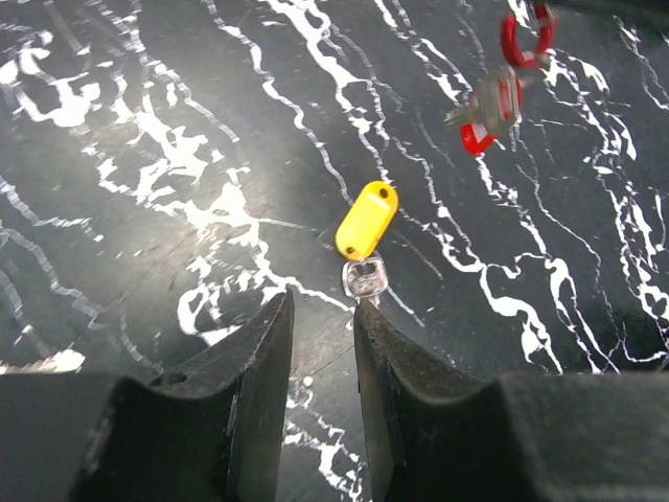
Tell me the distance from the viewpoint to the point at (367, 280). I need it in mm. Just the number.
222

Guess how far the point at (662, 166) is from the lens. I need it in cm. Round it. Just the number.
30

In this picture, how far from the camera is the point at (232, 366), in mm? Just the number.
83

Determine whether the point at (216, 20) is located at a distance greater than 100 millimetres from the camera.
yep

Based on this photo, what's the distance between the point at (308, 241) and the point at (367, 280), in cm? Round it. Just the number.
4

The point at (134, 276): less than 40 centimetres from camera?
yep

